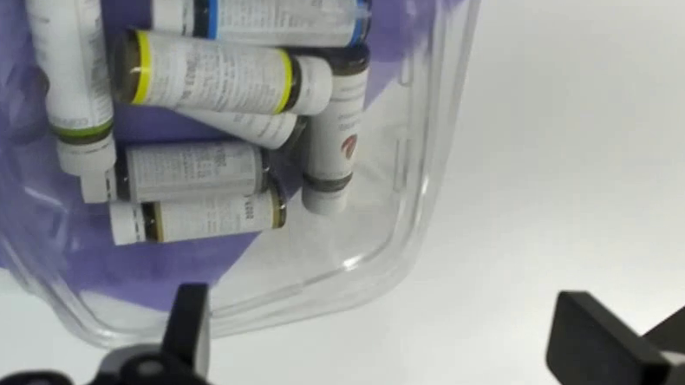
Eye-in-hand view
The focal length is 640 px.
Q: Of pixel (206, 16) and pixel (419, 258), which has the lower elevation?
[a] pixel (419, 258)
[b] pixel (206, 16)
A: [a]
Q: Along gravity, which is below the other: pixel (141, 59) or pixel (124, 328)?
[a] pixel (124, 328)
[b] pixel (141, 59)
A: [a]
